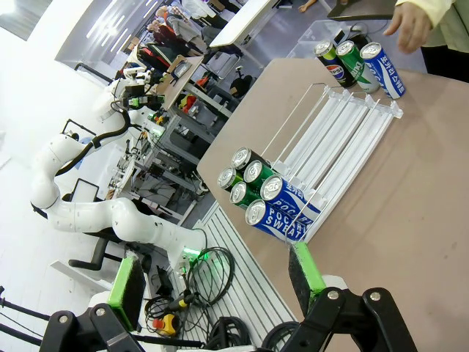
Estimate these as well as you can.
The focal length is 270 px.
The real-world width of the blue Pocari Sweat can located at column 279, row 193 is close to 52 mm.
